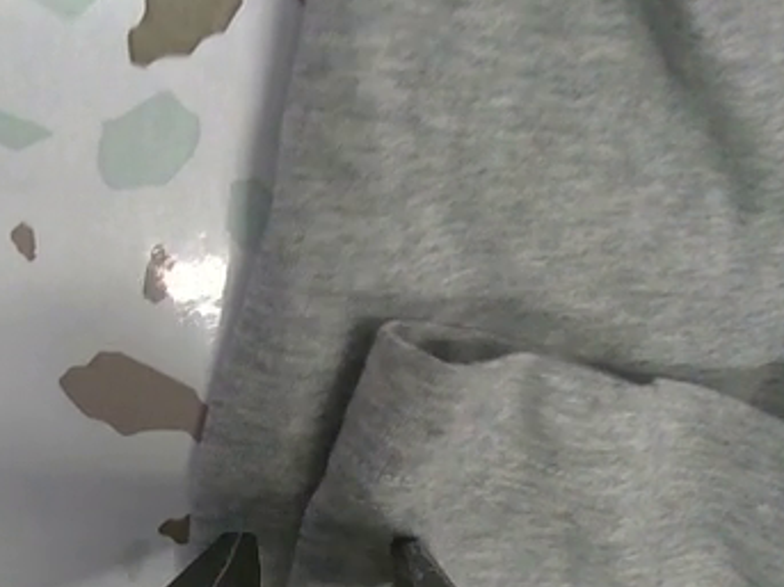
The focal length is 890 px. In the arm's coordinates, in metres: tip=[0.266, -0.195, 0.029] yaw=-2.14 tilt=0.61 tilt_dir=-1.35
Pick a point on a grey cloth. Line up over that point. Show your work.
Grey cloth: at (664, 298)
Going straight down, the gripper lands at: (309, 538)
Offset right in the image ≈ 0.076 m
Offset up in the image ≈ 0.032 m
Image right, in the arm's axes = (cos(yaw), sin(yaw)) = (cos(-2.14), sin(-2.14)) = (-0.539, -0.842)
Image up, in the arm's axes = (-sin(yaw), cos(yaw)) = (0.842, -0.539)
Move = offset right * image right + offset up * image up = 0.076 * (-0.539, -0.842) + 0.032 * (0.842, -0.539) = (-0.014, -0.081) m
Target = tip + move = (0.266, -0.195) + (-0.014, -0.081) = (0.252, -0.276) m
Distance to move = sqrt((-0.014)^2 + (-0.081)^2) = 0.082 m
Lined up before the move (within 0.02 m)? 0.082 >= 0.02, so no
